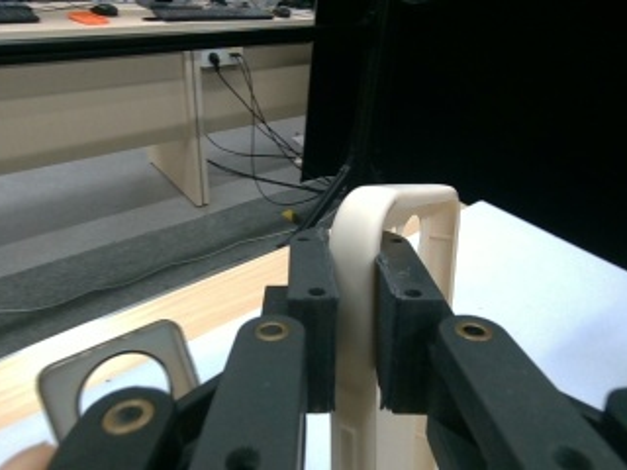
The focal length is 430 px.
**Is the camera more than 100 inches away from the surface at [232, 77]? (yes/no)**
No

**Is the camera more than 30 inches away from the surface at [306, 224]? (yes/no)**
Yes

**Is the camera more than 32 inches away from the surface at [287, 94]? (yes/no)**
Yes

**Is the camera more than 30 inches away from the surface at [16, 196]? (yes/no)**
Yes

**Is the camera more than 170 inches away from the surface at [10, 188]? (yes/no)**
No

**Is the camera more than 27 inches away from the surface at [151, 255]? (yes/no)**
Yes

